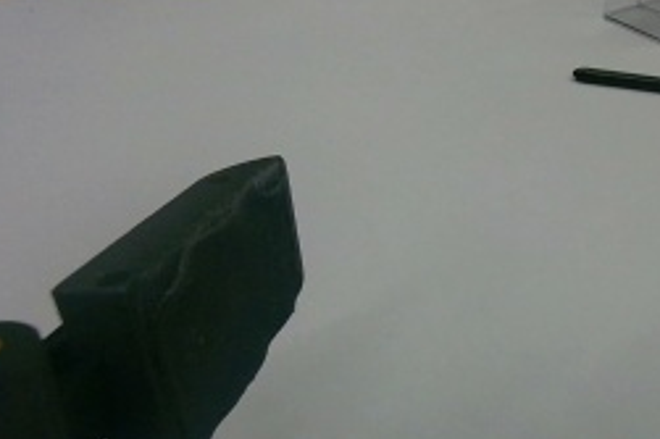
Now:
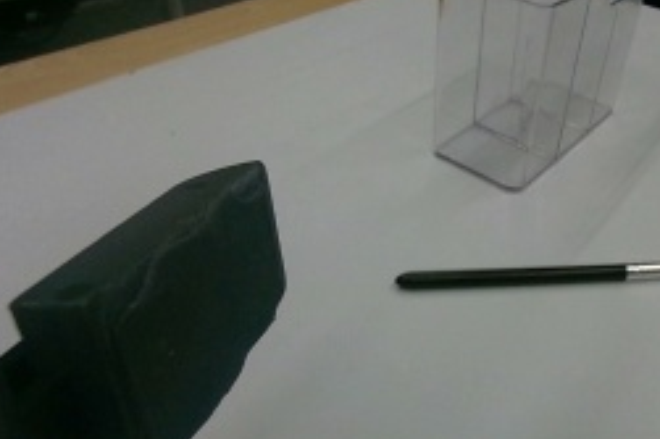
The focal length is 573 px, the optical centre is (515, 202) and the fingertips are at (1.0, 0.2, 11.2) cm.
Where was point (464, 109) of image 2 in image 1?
out of view
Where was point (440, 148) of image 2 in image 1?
[610, 14]
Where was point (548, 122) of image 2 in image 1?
out of view
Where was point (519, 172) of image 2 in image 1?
out of view
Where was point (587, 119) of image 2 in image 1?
out of view
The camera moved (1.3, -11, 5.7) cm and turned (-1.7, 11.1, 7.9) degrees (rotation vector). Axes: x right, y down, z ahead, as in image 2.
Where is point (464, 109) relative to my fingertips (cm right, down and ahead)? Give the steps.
In image 1: out of view, so can't triangulate
Depth by eye: about 29.6 cm
Right of the camera = (x - centre x) * depth / focal length = (464 - 515) * 29.6 / 573 = -2.6 cm
Down from the camera = (y - centre y) * depth / focal length = (109 - 202) * 29.6 / 573 = -4.8 cm
Offset = (right, down, depth) - fingertips = (-2.6, -4.8, 29.6) - (1.0, 0.2, 11.2) = (-3.6, -5.0, 18.4) cm
Between the fingers? no
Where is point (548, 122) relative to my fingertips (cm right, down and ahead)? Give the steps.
In image 1: out of view, so can't triangulate
Depth by eye: about 29.7 cm
Right of the camera = (x - centre x) * depth / focal length = (548 - 515) * 29.7 / 573 = 1.7 cm
Down from the camera = (y - centre y) * depth / focal length = (122 - 202) * 29.7 / 573 = -4.1 cm
Offset = (right, down, depth) - fingertips = (1.7, -4.1, 29.7) - (1.0, 0.2, 11.2) = (0.7, -4.3, 18.5) cm
Between the fingers? no
